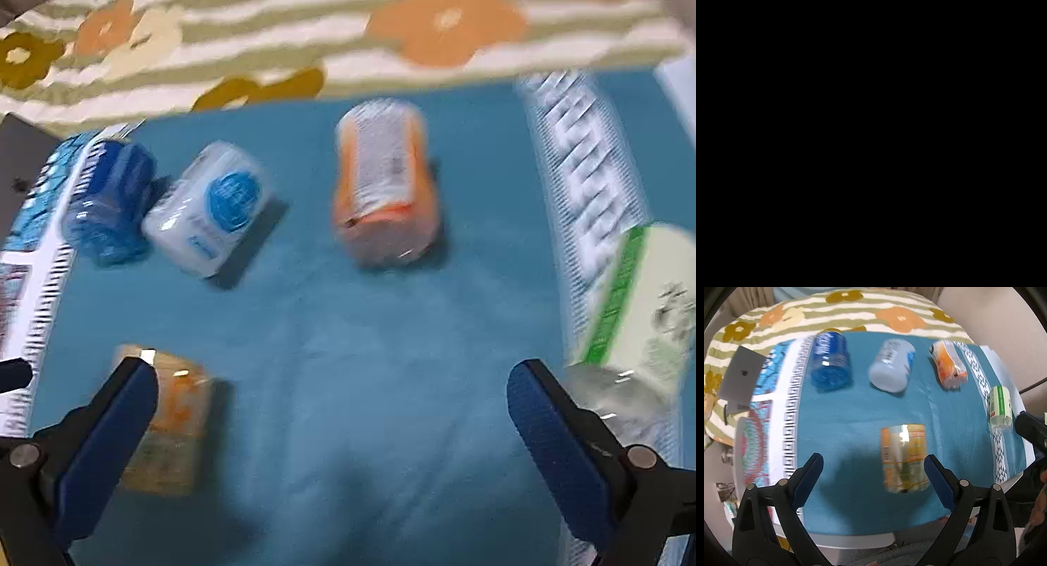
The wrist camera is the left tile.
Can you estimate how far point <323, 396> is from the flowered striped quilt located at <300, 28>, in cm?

~70.5 centimeters.

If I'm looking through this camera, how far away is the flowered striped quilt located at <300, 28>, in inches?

~27.4 inches.

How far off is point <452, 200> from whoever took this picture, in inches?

~10.8 inches.

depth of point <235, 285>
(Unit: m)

~0.281 meters.

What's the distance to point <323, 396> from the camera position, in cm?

~23.8 centimeters.

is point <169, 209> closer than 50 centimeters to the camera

Yes.

